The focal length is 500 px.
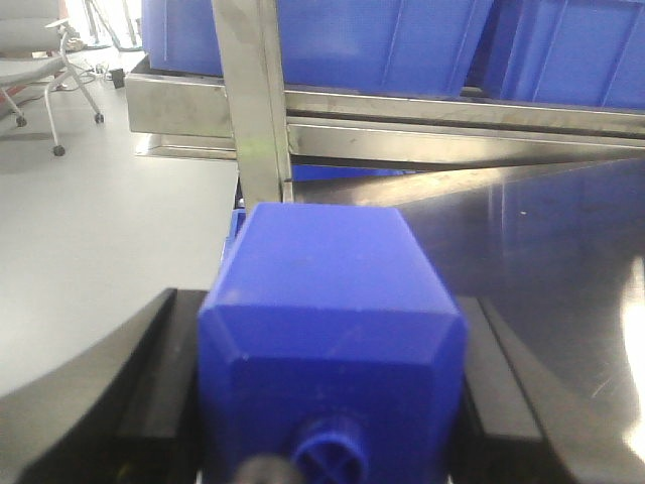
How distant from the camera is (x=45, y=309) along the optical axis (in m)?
1.385

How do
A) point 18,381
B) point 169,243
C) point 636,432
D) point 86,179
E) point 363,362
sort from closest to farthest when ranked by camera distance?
1. point 363,362
2. point 636,432
3. point 18,381
4. point 169,243
5. point 86,179

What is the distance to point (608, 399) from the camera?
0.320m

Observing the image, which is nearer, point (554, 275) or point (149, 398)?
point (149, 398)

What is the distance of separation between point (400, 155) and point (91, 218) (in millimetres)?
1461

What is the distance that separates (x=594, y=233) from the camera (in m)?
0.484

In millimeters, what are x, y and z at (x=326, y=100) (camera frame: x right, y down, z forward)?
(20, -143, 600)

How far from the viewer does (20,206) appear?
1888 millimetres

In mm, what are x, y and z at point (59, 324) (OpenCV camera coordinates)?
(-660, 277, 1332)

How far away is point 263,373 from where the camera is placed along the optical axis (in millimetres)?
72

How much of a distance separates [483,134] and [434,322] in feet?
1.931

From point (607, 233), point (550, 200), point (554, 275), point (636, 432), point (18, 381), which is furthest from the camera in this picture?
point (18, 381)

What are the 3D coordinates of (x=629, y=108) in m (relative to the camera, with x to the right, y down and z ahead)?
(0.422, -0.147, 0.664)

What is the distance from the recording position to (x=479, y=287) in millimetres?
419

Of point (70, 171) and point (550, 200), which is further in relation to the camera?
point (70, 171)

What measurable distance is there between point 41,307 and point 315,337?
1.527 metres

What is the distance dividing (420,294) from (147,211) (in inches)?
71.53

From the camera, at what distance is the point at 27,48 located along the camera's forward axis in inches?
94.22

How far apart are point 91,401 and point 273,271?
3.6 centimetres

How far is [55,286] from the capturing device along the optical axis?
1.461m

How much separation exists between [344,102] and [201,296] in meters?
0.522

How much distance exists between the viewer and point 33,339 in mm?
1302

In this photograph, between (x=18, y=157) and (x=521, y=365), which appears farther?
(x=18, y=157)
